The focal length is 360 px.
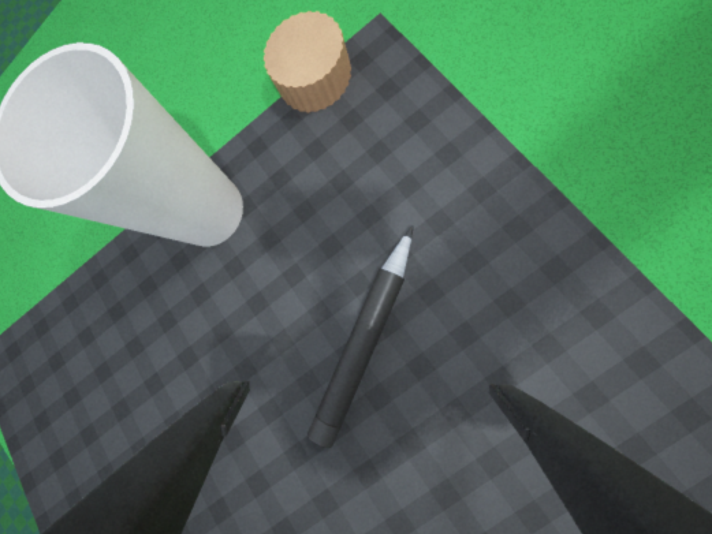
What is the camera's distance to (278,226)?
24.4 cm

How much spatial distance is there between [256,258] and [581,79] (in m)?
0.230

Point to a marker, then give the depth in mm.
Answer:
[360, 347], 203 mm

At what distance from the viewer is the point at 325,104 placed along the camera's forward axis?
0.827ft

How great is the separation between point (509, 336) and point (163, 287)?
0.765 ft

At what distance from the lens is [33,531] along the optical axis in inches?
39.42

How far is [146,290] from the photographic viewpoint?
0.254 m

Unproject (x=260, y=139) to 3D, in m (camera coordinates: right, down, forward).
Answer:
(-0.070, -0.091, 0.260)

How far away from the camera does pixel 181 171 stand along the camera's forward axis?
0.177m

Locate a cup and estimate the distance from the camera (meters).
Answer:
[82,133], 0.187 meters

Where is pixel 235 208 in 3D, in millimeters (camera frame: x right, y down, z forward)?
(-82, -39, 240)

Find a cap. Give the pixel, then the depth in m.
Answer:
(308, 62), 0.233 m

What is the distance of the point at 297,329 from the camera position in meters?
0.228

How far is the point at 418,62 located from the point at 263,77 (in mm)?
114

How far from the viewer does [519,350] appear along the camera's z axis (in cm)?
20.3

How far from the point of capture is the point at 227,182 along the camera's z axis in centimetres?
23.2
